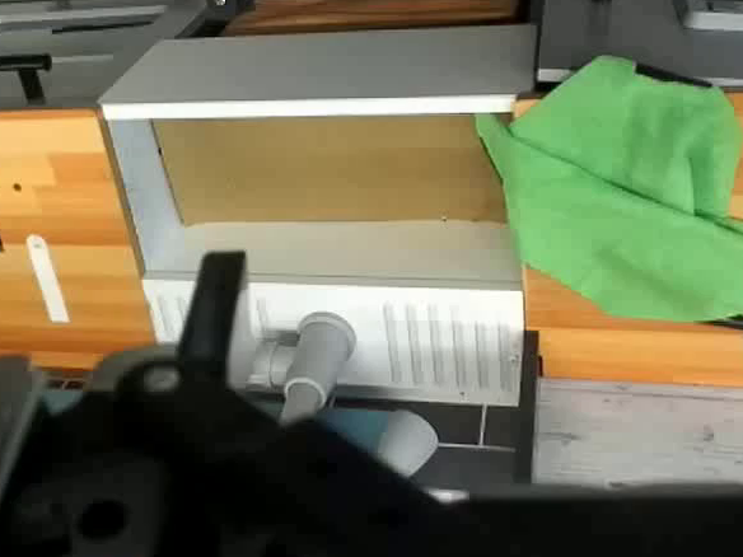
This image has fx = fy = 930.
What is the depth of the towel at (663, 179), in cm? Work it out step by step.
Actual size ≈ 20.2 cm
Edge pixels: (623, 59), (711, 319)
Size in pixels = √((711 - 623)² + (319 - 59)²) = 274 px
Depth = focal length · actual size / size in pixels = 930 · 20.2 / 274 = 68.6 cm
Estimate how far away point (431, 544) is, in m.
0.08
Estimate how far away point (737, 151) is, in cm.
62.7
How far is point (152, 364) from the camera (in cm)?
11.4
